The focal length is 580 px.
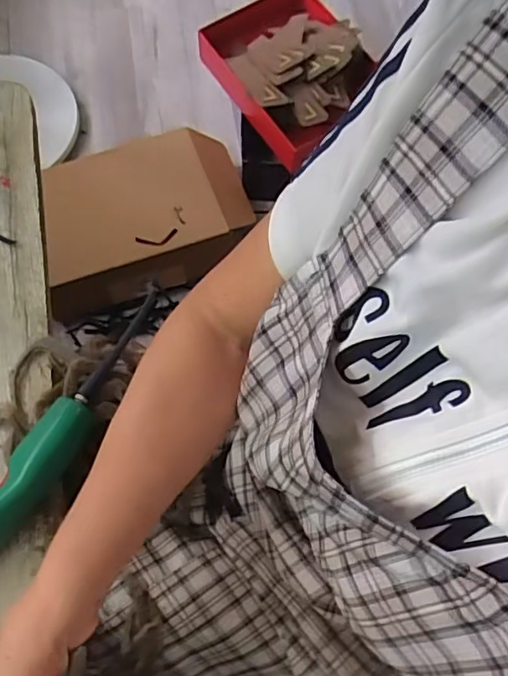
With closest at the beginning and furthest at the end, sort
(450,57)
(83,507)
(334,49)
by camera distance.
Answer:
(450,57) < (83,507) < (334,49)

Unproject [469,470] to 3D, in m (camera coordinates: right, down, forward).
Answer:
(0.092, 0.057, 0.252)

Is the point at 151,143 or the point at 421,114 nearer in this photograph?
the point at 421,114

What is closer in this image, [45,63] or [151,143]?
[151,143]

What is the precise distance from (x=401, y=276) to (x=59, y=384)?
1.181ft

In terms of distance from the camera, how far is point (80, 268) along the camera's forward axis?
3.733 ft

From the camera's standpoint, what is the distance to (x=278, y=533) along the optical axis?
0.435 m

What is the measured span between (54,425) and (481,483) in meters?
0.347

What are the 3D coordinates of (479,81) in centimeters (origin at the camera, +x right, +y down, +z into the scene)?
(8.7, -9.9, 23.9)

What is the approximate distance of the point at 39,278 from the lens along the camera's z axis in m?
0.569

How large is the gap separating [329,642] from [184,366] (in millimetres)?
257

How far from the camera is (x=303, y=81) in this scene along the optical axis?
1056 mm

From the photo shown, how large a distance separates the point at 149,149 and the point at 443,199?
0.959m

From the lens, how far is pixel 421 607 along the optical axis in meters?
0.276

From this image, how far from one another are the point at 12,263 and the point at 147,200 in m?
0.621

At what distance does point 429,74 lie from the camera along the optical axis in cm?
25.2

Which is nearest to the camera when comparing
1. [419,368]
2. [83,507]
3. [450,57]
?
[450,57]

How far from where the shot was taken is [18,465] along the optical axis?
0.458m

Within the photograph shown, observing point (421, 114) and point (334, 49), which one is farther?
point (334, 49)

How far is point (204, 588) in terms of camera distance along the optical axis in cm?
48.8

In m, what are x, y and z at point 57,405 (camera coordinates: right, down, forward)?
(-0.169, 0.058, 0.490)

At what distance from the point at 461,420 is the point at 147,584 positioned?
1.115 feet

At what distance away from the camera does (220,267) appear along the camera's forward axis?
40.5 centimetres
